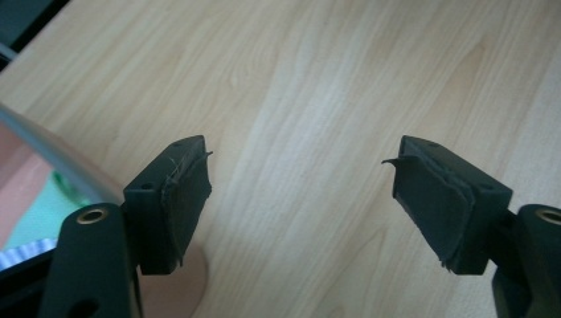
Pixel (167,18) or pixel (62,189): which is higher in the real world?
pixel (62,189)
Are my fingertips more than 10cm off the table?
no
